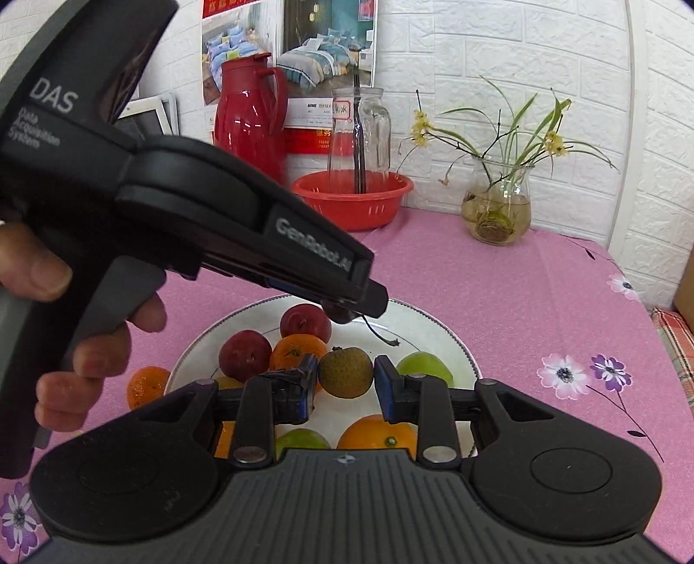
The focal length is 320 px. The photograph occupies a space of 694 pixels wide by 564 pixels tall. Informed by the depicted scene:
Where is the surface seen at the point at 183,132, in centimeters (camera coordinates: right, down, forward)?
(-40.8, -37.3, 67.0)

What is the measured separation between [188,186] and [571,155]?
55.6cm

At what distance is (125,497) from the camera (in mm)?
34

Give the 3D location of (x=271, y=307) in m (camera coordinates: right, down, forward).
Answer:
(-0.062, 0.021, 0.262)

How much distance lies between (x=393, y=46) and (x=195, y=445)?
573mm

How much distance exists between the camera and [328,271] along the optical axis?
0.096 metres

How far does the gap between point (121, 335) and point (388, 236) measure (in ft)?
1.297

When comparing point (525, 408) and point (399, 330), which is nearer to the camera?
point (525, 408)

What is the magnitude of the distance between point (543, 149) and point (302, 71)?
41.9cm

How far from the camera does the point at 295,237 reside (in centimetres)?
8.2

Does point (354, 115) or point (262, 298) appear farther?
point (354, 115)

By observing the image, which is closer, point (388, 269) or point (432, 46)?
point (388, 269)

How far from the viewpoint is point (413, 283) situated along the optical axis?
34.1 centimetres

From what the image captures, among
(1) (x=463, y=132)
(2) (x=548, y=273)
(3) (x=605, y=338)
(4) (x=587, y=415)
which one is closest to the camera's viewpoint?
(4) (x=587, y=415)

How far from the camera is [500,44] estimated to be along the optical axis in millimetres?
361

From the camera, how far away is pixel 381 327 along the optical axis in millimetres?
254

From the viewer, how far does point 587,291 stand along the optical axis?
312 millimetres

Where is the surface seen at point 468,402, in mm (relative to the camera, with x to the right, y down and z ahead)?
(35, 35, 84)

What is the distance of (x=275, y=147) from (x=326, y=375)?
484mm

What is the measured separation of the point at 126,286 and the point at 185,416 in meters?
0.045

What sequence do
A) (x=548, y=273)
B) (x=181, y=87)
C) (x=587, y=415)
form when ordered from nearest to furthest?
(x=587, y=415) < (x=548, y=273) < (x=181, y=87)

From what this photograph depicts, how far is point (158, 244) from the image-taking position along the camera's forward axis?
7.8 centimetres

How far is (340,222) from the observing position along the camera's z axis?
452 millimetres
